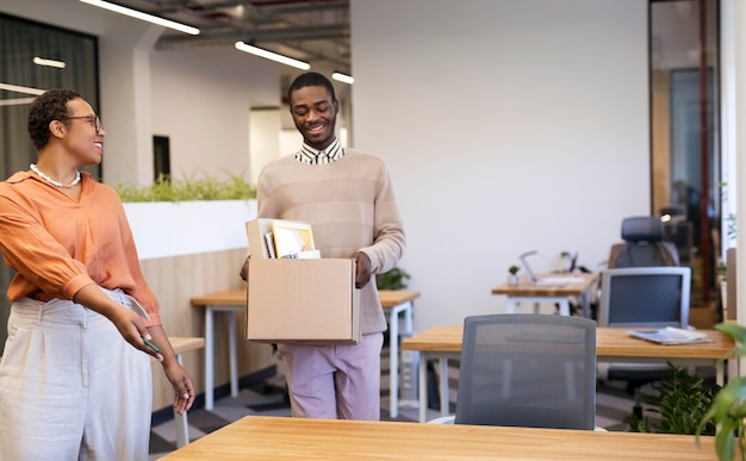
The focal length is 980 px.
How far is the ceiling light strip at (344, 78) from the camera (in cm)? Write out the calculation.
Endpoints: (331, 74), (354, 81)
Actual size ≈ 31.0 cm
Size in pixels = √((354 − 331)² + (81 − 74)²) = 24 px
Distance = focal length × actual size ÷ size in pixels = 980 × 31.0 ÷ 24 = 1265.8 cm
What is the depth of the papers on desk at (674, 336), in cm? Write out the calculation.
Endpoints: (629, 335), (707, 335)
Actual size ≈ 32.7 cm
Size in pixels = 707 − 629 = 78 px
Distance = focal length × actual size ÷ size in pixels = 980 × 32.7 ÷ 78 = 410.8 cm
